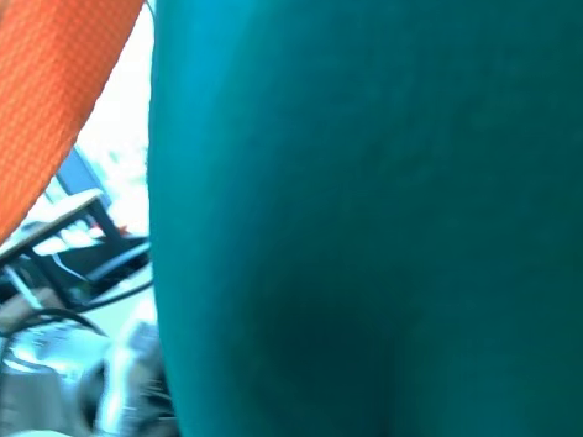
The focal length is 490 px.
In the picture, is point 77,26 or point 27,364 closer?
point 77,26

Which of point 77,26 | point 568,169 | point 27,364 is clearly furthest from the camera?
point 27,364

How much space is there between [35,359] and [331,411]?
32.3 centimetres

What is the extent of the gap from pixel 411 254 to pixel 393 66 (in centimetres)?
2.3

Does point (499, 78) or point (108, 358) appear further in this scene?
point (108, 358)

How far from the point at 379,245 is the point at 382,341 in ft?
0.044

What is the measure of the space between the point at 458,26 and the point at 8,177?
12.5cm

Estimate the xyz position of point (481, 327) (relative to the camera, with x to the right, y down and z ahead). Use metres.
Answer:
(0.024, 0.014, 0.061)

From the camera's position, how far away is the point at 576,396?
62 millimetres

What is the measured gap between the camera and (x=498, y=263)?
0.195 feet

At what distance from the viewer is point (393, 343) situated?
0.065m

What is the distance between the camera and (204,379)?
6.0cm

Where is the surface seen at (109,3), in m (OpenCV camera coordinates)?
(-0.052, -0.062, 0.139)

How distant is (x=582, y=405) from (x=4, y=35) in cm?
13.9

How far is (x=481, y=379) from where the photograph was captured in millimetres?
64

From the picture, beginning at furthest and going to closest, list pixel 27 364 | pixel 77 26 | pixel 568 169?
pixel 27 364 > pixel 77 26 > pixel 568 169

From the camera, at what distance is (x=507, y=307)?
6.0 centimetres

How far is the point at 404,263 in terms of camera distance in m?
0.062

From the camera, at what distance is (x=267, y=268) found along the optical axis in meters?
0.056

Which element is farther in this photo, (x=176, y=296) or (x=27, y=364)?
(x=27, y=364)

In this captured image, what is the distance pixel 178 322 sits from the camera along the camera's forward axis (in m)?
0.066

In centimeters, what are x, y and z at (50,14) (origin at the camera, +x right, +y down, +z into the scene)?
(-6.2, -5.3, 12.5)

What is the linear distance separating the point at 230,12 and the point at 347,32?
0.048ft
